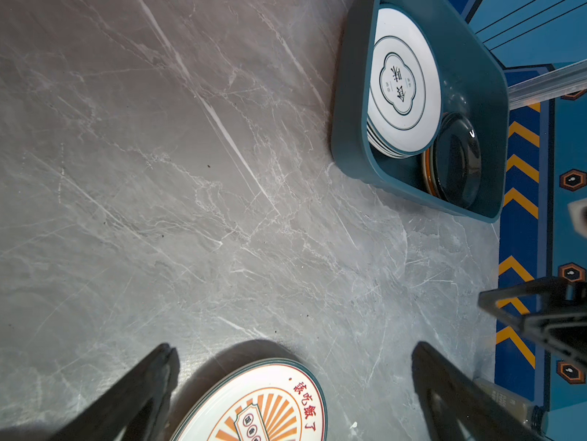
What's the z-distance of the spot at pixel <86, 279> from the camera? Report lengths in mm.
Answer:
188 millimetres.
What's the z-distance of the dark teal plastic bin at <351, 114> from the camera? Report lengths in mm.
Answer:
255 millimetres.
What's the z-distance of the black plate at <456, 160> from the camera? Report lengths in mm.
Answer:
413 millimetres.
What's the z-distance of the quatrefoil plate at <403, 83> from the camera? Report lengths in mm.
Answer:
341 millimetres.
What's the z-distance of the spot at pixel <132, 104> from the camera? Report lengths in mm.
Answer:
201 millimetres.
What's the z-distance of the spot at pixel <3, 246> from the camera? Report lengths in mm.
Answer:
165 millimetres.
